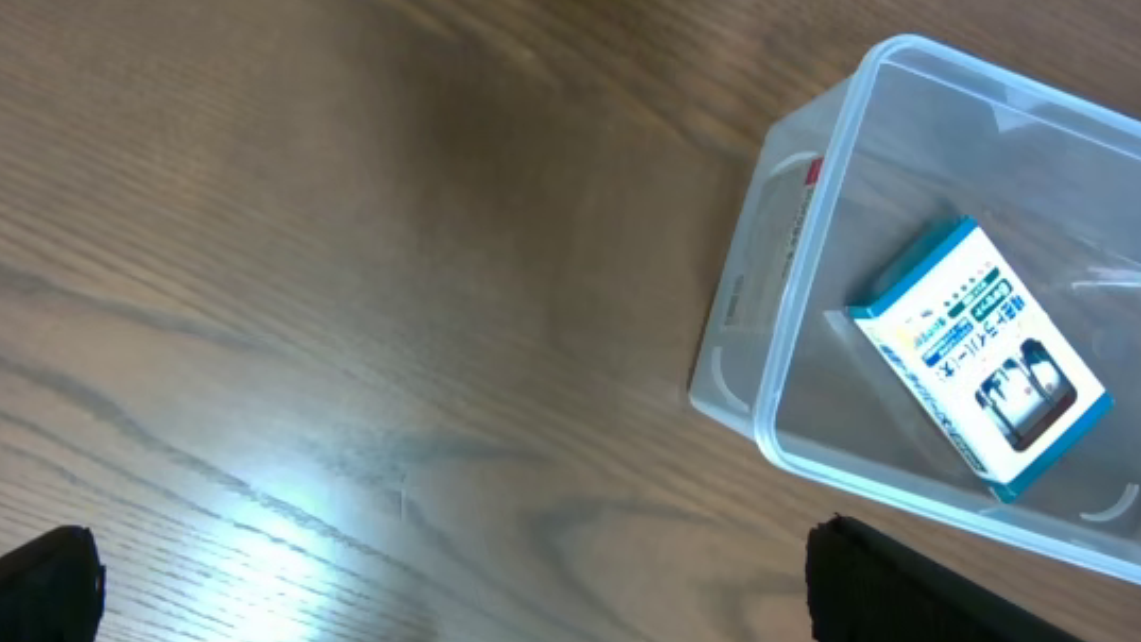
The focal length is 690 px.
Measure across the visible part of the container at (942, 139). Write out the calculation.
Real span ≈ 18.1 cm
Edges: (910, 510), (1043, 86)
Span in the image = √((1043 - 910)² + (510 - 86)²) = 444 px
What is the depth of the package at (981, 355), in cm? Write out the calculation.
Real span ≈ 13.3 cm
Edges: (902, 255), (1059, 453)
Span in the image = √((1059 - 902)² + (453 - 255)²) = 253 px
Distance = focal length × real span / span in the image = 690 × 13.3 / 253 = 36.3 cm
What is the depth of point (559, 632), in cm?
36.2
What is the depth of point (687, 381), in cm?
37.1
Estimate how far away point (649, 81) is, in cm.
36.8
